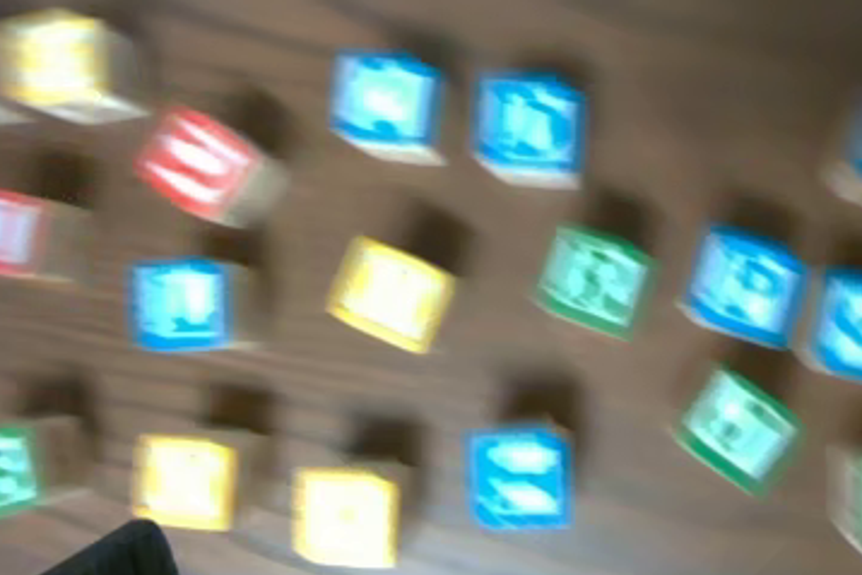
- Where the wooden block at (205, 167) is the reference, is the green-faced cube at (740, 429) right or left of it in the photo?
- Right.
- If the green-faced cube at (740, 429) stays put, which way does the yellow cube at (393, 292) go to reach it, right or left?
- Right.
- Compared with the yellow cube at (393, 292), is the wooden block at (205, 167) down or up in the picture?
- Up.
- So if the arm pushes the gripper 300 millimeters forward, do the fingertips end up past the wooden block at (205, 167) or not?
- Yes.
